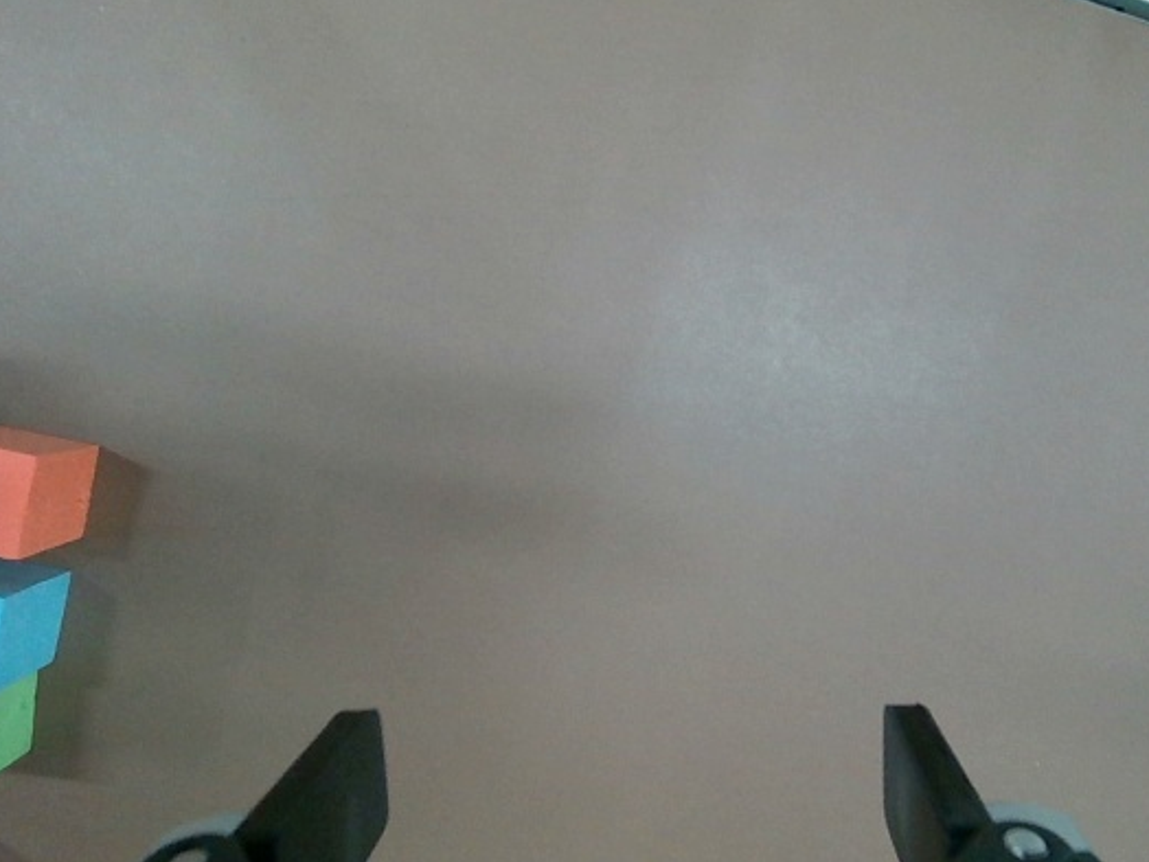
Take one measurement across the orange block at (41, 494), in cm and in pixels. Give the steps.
Actual span ≈ 6.6 cm
Edge pixels: (41, 435), (41, 549)
Span in pixels = 549 - 435 = 114 px
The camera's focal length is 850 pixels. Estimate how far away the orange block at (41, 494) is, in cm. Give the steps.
Depth = focal length × actual span / span in pixels = 850 × 6.6 / 114 = 49.2 cm
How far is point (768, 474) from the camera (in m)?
0.56
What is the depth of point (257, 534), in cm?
53.3
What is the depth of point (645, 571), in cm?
55.6
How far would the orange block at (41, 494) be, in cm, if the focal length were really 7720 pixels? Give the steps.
Depth = focal length × actual span / span in pixels = 7720 × 6.6 / 114 = 446.9 cm
